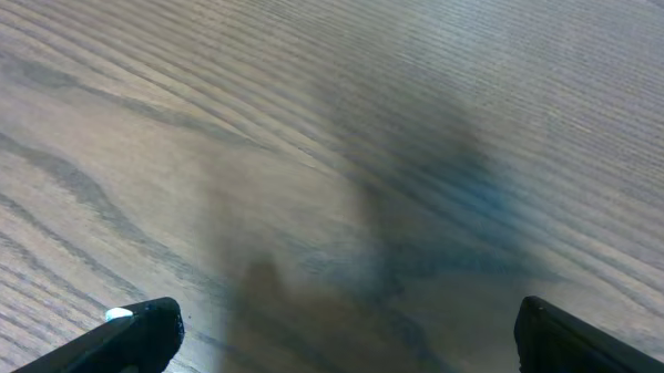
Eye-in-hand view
Input: Camera-to-point at 143,89 range? Reply in plain English.
Output: The range from the camera to the point at 143,89 is 19.2 cm.
Input: Depth estimate for the point at 392,149, please. Reply in plain English.
Output: The point at 392,149 has a depth from the camera of 17.9 cm.
Input: what is distance of the point at 659,114 to the camera
Reply in plain English.
Output: The point at 659,114 appears at a camera distance of 18.6 cm.
Input: Tell me the distance between the camera and the point at 264,54. Reply in plain English.
Output: Measured from the camera, the point at 264,54 is 20.0 cm away.
Input: Now find how far the point at 392,149 is from the point at 419,324. Reply in plain English.
Output: Measured point to point, the point at 419,324 and the point at 392,149 are 8.2 cm apart.
Input: What's the camera depth reading for the point at 419,324? Reply in plain English.
Output: From the lens, the point at 419,324 is about 15.0 cm away.
